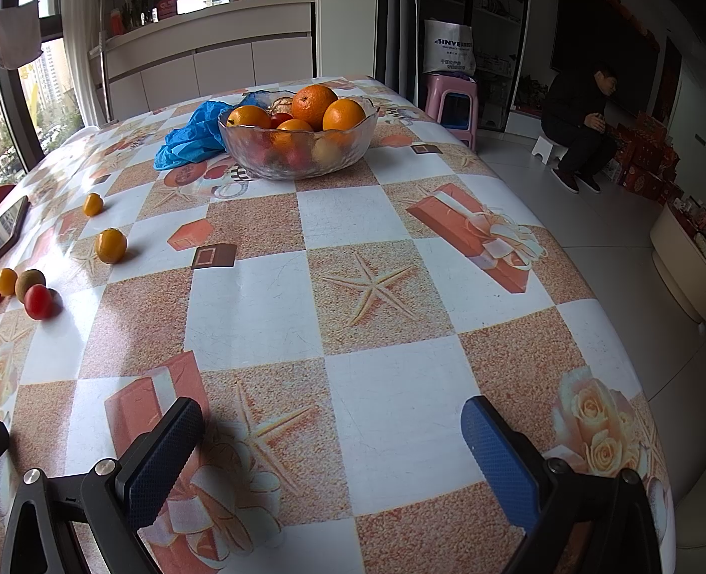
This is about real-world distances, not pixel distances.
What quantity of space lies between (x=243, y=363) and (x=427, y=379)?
0.08m

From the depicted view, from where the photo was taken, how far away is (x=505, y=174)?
59.18 inches

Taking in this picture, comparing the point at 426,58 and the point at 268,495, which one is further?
the point at 426,58

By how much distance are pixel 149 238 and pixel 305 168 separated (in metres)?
0.12

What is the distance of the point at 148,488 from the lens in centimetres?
5.5

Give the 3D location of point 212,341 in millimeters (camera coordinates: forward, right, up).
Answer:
(126, -62, -23)

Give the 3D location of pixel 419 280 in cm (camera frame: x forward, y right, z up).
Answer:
(15.5, 3.4, 0.3)

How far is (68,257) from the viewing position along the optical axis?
16.2 centimetres

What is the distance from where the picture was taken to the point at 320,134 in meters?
0.18

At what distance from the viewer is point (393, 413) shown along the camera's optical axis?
110 millimetres

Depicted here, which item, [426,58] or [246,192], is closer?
[246,192]

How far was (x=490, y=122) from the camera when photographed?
181.8 centimetres

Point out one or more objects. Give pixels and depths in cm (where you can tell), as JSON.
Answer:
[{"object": "desk", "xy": [258, 317], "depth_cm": 13.6}, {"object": "clear bowl", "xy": [298, 164]}]

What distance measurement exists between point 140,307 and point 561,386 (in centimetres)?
21.3

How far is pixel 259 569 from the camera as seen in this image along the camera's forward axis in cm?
6.7

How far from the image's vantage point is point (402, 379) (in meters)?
0.12

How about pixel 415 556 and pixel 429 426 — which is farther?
pixel 429 426

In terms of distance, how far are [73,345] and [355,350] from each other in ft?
0.50
